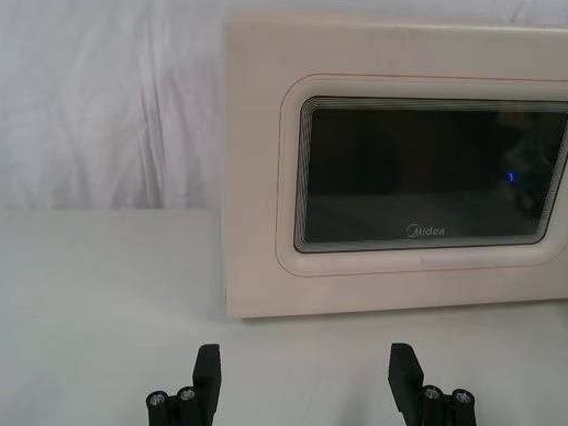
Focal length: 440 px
How far is the table near (56, 296) from point (169, 291)? Answer in centimeters. A rough figure will do. Reply in plain English.
=> distance from the table near (56, 296) to point (169, 291) is roughly 11 cm
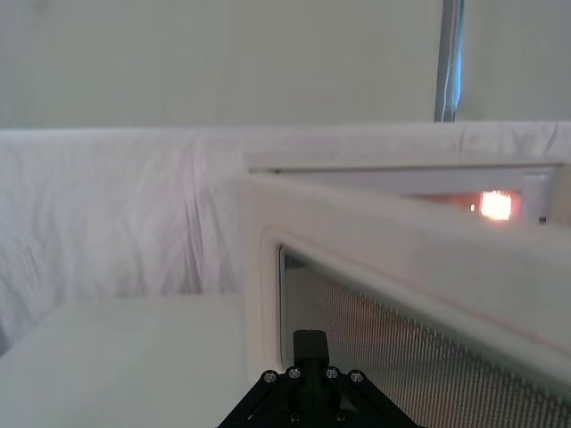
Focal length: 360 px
How far is point (466, 207) from the door near (401, 268)? Answer in centimeters. A rough figure will do. Reply in plain English.
=> distance from point (466, 207) to the door near (401, 268) is roughly 22 cm
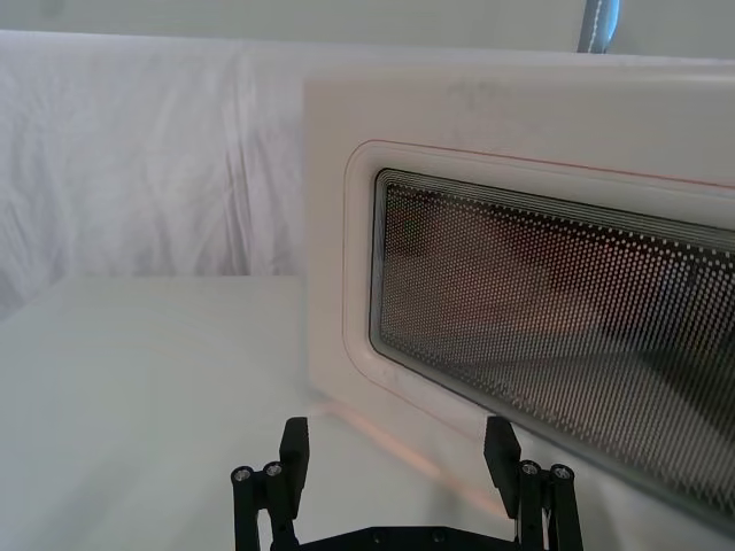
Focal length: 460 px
How far is point (83, 409) from point (26, 188)? Answer in centimeters. A rough figure will do. Reply in plain English.
=> distance from point (83, 409) to point (26, 188) is roughly 43 cm
